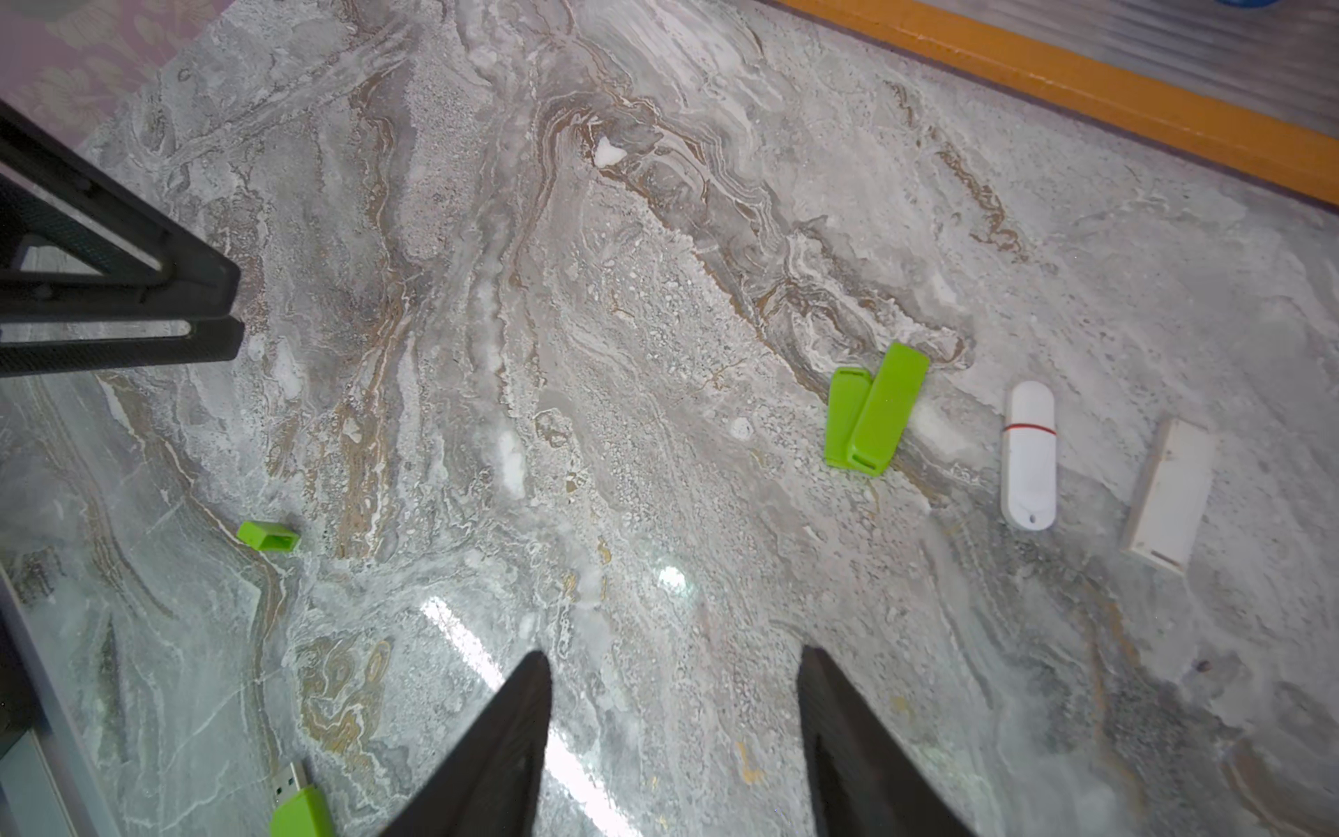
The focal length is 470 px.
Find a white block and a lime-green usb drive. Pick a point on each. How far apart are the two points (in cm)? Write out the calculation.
White block: pixel (1160, 527), depth ≈ 17.8 cm
Lime-green usb drive: pixel (295, 786), depth ≈ 20.1 cm
Gap in the image plane ≈ 36.3 cm
Depth gap = 20.1 − 17.8 = 2.3 cm
Total distance = √(gap in the image plane² + depth gap²) = √(36.3² + 2.3²) = 36.4 cm
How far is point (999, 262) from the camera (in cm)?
22.5
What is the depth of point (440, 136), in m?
0.306
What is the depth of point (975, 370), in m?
0.212
